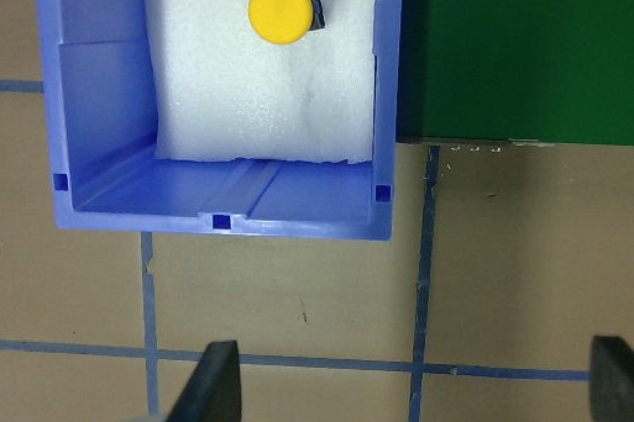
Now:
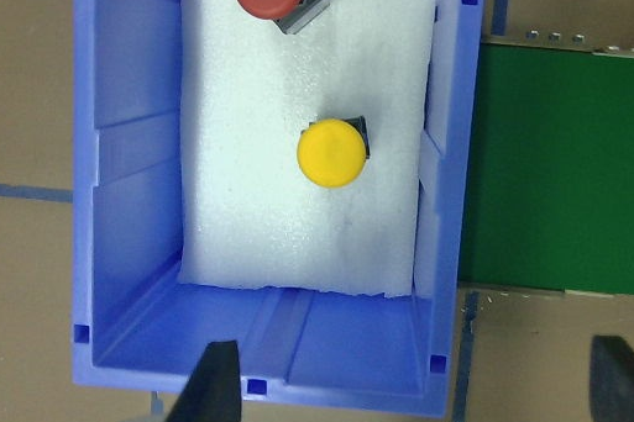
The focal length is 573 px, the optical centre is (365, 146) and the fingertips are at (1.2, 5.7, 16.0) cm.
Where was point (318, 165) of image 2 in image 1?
[268, 20]
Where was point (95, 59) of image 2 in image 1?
out of view
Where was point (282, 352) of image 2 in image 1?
[246, 198]
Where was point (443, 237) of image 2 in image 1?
[380, 74]
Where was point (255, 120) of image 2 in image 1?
out of view
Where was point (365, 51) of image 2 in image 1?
out of view
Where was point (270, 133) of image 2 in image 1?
[230, 12]
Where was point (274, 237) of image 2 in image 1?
[241, 111]
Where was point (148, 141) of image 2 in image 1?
[115, 16]
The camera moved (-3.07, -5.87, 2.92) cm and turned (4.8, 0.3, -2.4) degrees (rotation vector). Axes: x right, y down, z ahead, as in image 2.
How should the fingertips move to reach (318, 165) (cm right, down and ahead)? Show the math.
In image 1: (268, 20)
Lens distortion: small
Corrected for the turn = (268, 20) rotated by (-4.8, -0.3, 2.4) degrees = (271, 65)
Shift in y = 65 - 165 = -100 px
Pixels from centre = 65 - 146 = -81 px
Depth = (focal length × move down - pixels from centre × move ahead) / shift = (573 × (-5.87) - (-81) × 2.92) / (-100) = (-3363.51 - (-236.52)) / (-100) = -3126.99 / (-100) = 31.3 cm
Right of the camera = (x - centre x) × depth / focal length = (318 - 365) × 31.3 / 573 = -2.6 cm
Down from the camera = (y - centre y) × depth / focal length = (165 - 146) × 31.3 / 573 = 1.0 cm
Offset = (right, down, depth) - fingertips = (-2.6, 1.0, 31.3) - (1.2, 5.7, 16.0) = (-3.8, -4.7, 15.3) cm
Would the fingertips close on that exact spot? no
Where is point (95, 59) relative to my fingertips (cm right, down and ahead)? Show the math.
In image 1: out of view, so can't triangulate
Estimated depth ≈ 28.9 cm
Right of the camera = (x - centre x) × depth / focal length = (95 - 365) × 28.9 / 573 = -13.6 cm
Down from the camera = (y - centre y) × depth / focal length = (59 - 146) × 28.9 / 573 = -4.4 cm
Offset = (right, down, depth) - fingertips = (-13.6, -4.4, 28.9) - (1.2, 5.7, 16.0) = (-14.8, -10.1, 12.9) cm
Would the fingertips close on that exact spot? no
